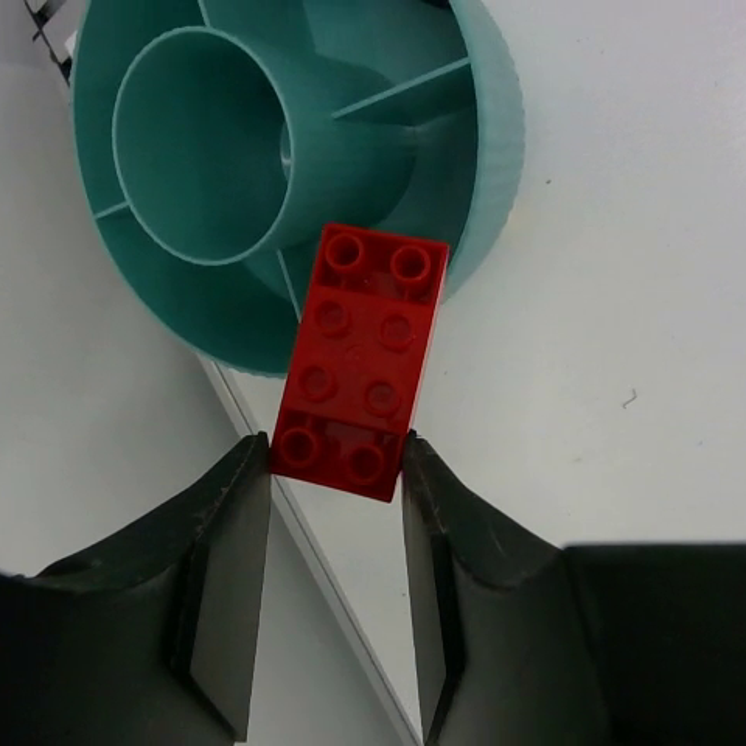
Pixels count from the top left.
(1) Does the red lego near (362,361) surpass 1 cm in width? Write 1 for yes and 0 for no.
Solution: 1
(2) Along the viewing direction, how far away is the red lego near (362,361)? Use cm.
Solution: 14.8 cm.
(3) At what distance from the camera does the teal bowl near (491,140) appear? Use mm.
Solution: 163 mm.
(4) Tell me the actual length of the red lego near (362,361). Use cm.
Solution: 6.3 cm.
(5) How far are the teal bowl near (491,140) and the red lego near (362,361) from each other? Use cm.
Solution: 7.1 cm.
